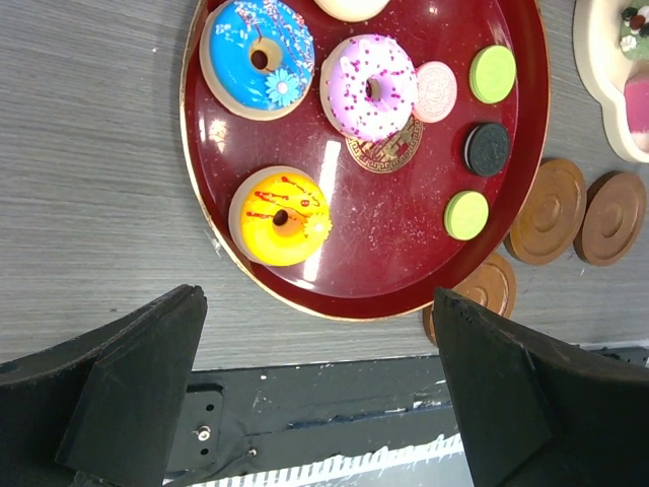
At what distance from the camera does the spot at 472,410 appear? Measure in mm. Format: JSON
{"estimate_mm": 112}
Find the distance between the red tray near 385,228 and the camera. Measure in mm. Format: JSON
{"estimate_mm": 330}
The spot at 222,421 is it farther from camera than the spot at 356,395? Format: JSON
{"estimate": false}
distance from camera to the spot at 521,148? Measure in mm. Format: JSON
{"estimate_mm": 357}
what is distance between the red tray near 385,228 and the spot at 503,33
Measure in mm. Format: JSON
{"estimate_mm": 187}
